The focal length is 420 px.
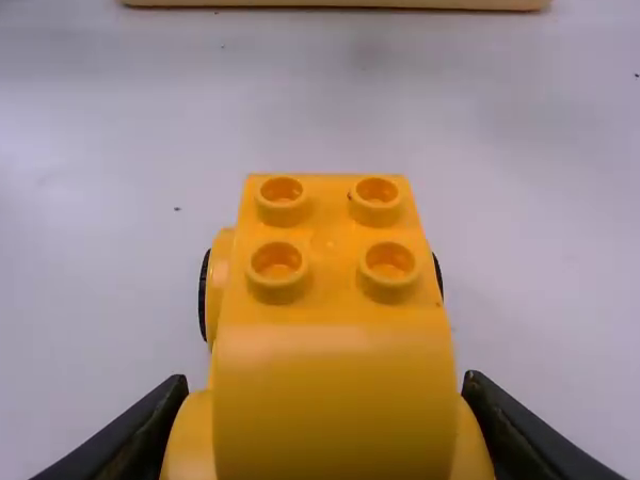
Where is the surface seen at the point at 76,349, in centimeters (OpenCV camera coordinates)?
(-7.0, 3.2, 12.0)

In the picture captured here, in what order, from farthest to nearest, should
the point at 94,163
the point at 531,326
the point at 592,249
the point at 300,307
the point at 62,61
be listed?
the point at 62,61, the point at 94,163, the point at 592,249, the point at 531,326, the point at 300,307

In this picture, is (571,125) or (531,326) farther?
(571,125)

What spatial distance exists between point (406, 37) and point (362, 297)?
290mm

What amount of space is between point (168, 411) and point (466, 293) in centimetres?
9.6

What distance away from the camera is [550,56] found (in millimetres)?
282

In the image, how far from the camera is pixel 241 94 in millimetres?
237

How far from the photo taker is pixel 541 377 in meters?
0.115

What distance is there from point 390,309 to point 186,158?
0.154 meters

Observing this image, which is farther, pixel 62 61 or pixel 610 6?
pixel 610 6

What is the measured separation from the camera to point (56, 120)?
215 millimetres

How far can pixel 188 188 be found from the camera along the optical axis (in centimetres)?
17.5

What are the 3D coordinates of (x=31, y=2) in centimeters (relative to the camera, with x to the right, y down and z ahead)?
(-24.5, -20.2, 35.8)

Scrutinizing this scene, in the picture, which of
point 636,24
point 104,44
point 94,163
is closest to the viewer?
point 94,163

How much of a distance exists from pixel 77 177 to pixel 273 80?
124mm

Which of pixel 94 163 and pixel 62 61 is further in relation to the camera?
pixel 62 61

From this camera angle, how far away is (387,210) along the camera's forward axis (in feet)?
0.249

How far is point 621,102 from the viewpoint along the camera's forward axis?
0.234 meters

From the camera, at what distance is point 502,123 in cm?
21.6

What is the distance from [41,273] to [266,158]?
0.323 ft

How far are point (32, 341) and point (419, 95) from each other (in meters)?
0.214

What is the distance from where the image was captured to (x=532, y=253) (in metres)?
0.149

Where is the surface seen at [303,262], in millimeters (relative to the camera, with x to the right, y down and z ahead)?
(-3, 4, 65)
